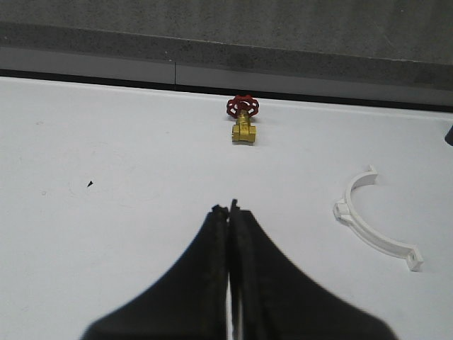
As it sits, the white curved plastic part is 18 millimetres tall.
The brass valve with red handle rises 42 millimetres from the tabletop.
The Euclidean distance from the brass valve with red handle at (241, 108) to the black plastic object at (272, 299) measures 490 millimetres.
